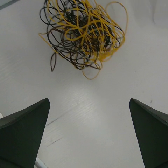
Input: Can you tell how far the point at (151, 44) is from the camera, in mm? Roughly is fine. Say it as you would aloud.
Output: Two hundred ninety-one millimetres.
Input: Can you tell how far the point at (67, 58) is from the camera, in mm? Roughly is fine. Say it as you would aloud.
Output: Two hundred sixty-seven millimetres.
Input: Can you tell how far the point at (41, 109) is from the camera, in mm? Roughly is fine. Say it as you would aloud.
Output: One hundred thirty millimetres.
